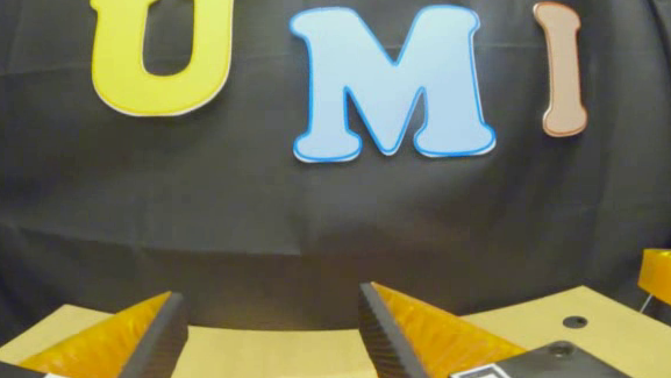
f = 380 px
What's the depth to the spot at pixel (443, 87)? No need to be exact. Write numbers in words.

Sixty-five centimetres.

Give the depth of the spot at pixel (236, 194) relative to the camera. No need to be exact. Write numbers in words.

Sixty-five centimetres.

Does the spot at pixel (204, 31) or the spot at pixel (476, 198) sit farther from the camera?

The spot at pixel (476, 198).

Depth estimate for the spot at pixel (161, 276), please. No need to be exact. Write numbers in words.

Sixty-five centimetres.

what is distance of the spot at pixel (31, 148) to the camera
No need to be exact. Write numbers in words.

Fifty-eight centimetres.

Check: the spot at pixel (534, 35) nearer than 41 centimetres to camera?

No.

